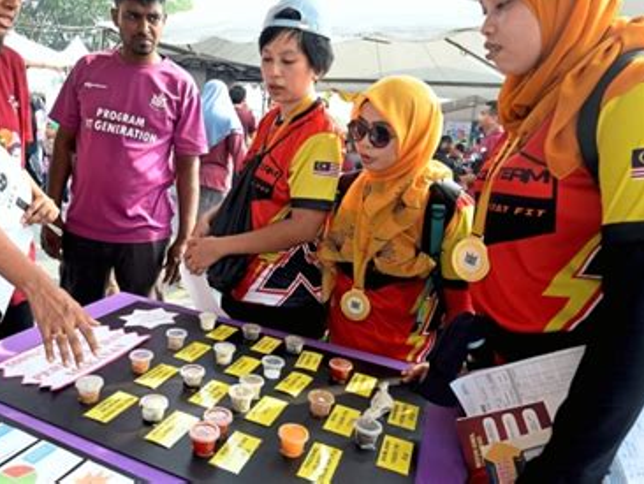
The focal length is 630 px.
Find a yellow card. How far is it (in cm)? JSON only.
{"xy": [236, 451], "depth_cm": 105.2}
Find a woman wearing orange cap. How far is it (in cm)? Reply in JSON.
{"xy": [393, 227], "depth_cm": 152.5}
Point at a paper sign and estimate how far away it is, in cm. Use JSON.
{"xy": [4, 212], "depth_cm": 147.1}
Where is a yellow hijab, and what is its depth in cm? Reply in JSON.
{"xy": [574, 50], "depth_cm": 104.6}
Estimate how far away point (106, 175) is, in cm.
208.3
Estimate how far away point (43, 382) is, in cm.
119.0
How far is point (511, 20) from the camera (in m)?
1.073
